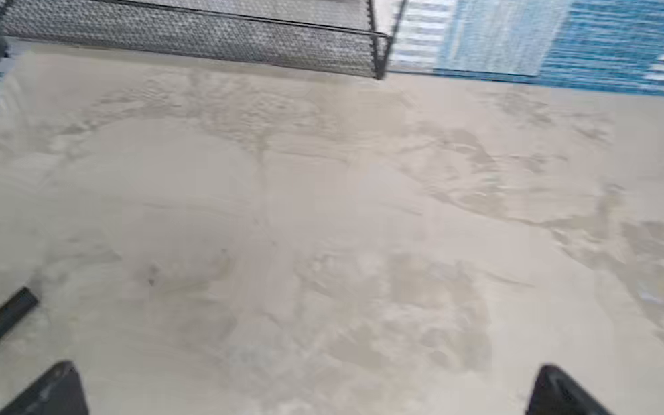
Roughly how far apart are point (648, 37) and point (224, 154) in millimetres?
506

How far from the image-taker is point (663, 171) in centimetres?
46.9

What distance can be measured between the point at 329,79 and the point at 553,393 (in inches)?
16.73

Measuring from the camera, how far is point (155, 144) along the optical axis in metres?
0.392

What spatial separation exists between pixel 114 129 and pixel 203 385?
8.96 inches

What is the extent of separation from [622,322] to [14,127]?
1.692ft

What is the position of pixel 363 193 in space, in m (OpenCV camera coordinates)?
(0.025, -0.015, 0.396)

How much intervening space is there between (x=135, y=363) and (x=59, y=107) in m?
0.243

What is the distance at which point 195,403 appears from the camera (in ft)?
0.941

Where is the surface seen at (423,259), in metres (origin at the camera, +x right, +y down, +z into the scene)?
(0.070, 0.034, 0.368)

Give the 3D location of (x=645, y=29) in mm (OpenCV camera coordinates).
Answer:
(362, -195, 515)

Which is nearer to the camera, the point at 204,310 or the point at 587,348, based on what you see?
the point at 204,310

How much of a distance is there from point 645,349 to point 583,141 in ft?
0.669

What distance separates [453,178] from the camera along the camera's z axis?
421 mm

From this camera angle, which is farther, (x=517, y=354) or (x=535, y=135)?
(x=535, y=135)

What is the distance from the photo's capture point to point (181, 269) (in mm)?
332

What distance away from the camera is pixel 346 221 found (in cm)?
37.6

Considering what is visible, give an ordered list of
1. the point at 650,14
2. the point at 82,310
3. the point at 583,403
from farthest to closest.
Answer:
1. the point at 650,14
2. the point at 82,310
3. the point at 583,403

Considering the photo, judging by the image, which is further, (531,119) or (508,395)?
(531,119)

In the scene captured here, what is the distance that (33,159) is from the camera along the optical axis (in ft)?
1.189

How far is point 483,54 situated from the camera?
523mm

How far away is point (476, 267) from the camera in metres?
0.372

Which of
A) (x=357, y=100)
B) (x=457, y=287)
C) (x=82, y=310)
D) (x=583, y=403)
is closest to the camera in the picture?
(x=583, y=403)
